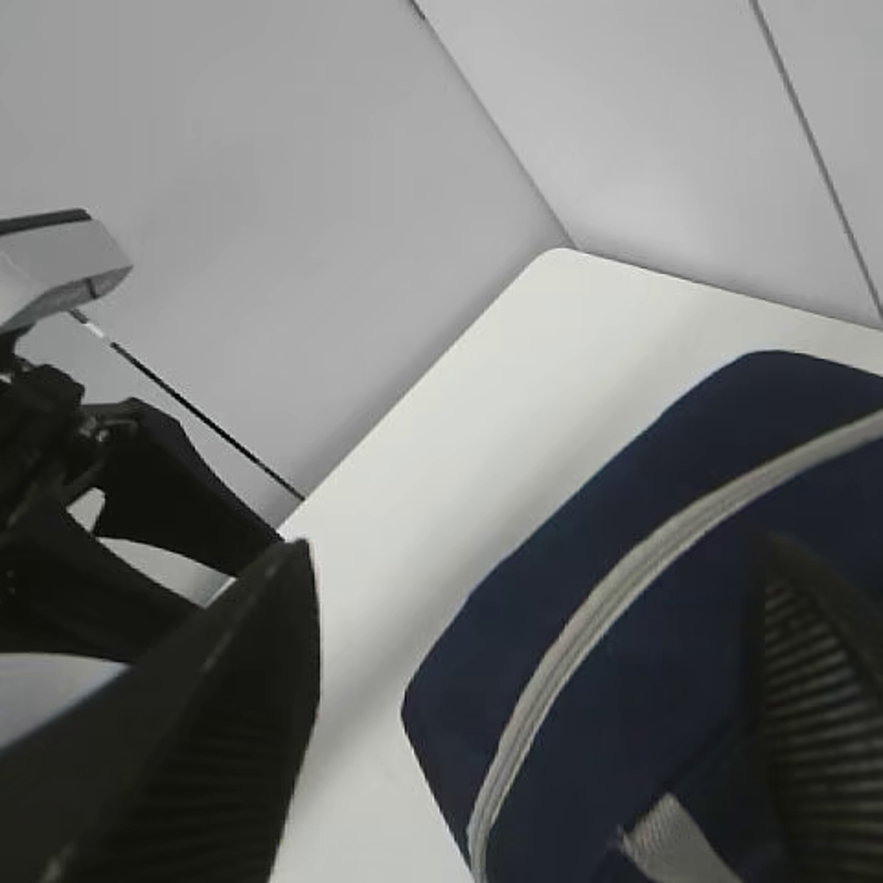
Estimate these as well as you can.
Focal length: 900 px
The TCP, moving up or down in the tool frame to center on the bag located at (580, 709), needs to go 133 millimetres down.
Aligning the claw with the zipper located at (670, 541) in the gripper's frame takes 52 millimetres right and 94 millimetres down.
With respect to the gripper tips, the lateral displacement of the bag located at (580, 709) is 19 millimetres right.
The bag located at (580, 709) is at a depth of 288 millimetres.
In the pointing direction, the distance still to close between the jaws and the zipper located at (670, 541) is 157 millimetres.
